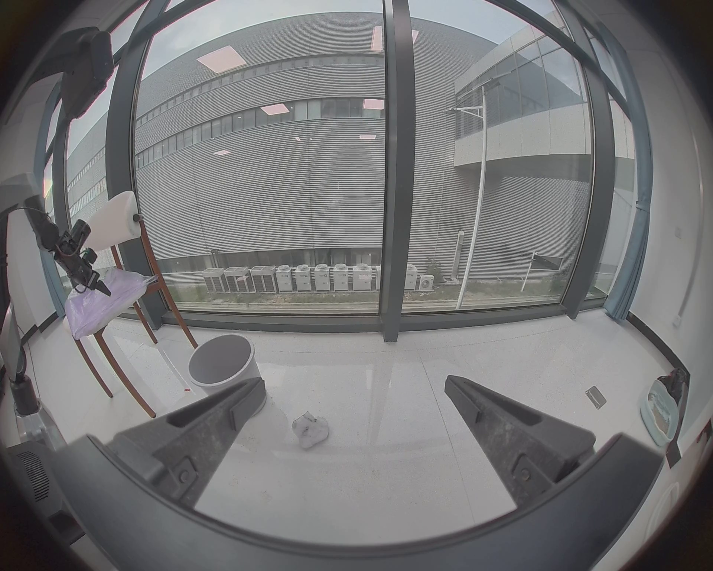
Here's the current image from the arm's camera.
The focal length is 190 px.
Need to know if pixel (390, 396) is further from the camera than pixel (437, 297).
No

Which is at a greater distance from the camera, pixel (425, 261) or pixel (311, 433)?
Pixel (425, 261) is the farther one.

Can you tell how far pixel (260, 264) is from the camera?
That's 872 millimeters.

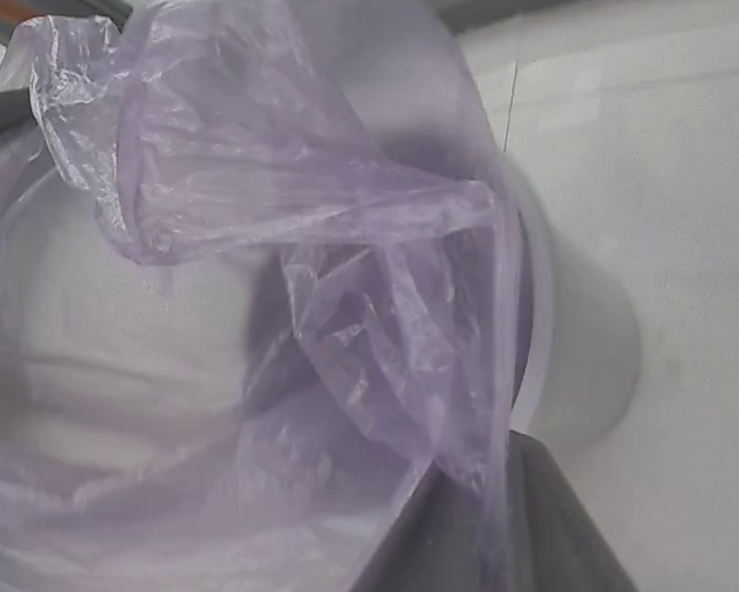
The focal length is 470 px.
Need to know if pixel (681, 363) is further from the camera than pixel (554, 25).
No

Which is at a greater distance from the camera, pixel (729, 351) or pixel (686, 30)?
Pixel (686, 30) is the farther one.

Can you tell how far pixel (657, 365) is from the camera?
That's 342 millimeters.

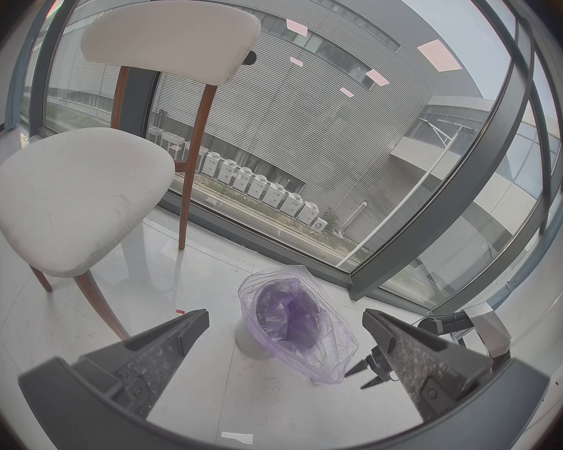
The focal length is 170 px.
Need to know if pixel (278, 335) is further from the camera than pixel (379, 197).
No

Which is at a greater distance from the camera, pixel (266, 303) or pixel (187, 348)?
Pixel (266, 303) is the farther one.

Can you tell how far pixel (392, 252) is from the camera?
That's 794 millimeters.

